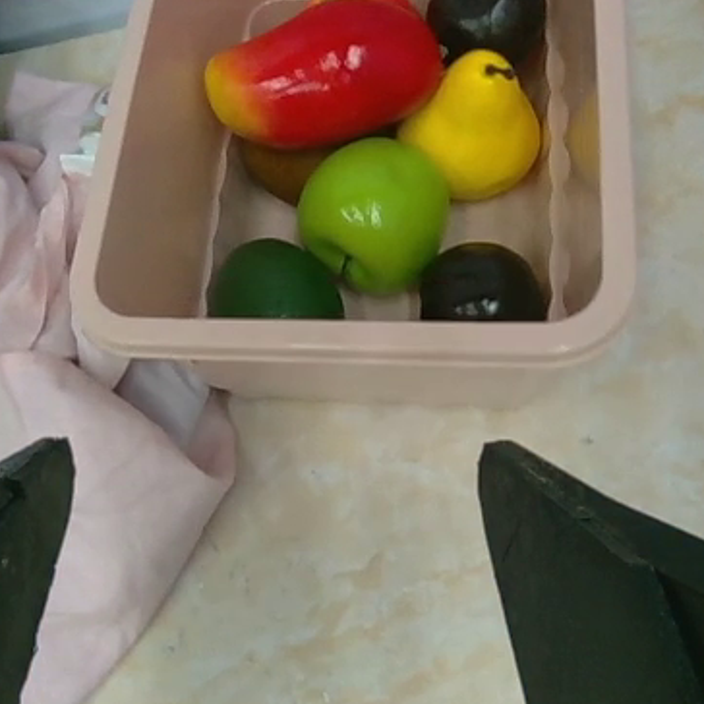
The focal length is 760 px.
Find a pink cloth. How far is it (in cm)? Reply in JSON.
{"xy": [151, 438], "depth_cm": 36.5}
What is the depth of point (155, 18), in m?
0.35
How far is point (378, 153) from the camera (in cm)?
37.7
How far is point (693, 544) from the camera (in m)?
0.10
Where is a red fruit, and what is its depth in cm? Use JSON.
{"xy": [349, 66], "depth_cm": 36.7}
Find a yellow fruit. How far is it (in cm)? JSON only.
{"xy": [478, 128], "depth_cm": 38.0}
